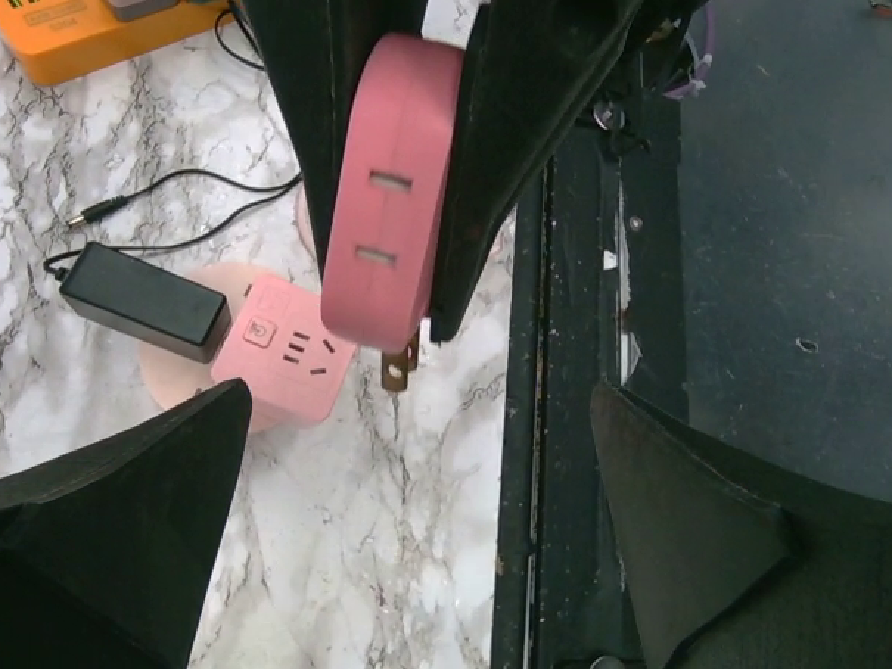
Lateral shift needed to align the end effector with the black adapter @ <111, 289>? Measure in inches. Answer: 6in to the left.
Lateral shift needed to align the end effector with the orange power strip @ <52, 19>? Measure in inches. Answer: 9in to the left.
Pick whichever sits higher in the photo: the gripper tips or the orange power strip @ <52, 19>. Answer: The orange power strip @ <52, 19>.
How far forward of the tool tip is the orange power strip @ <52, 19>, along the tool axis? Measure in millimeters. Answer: ~272mm.
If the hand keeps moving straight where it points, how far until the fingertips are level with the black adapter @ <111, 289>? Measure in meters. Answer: ~0.11m.
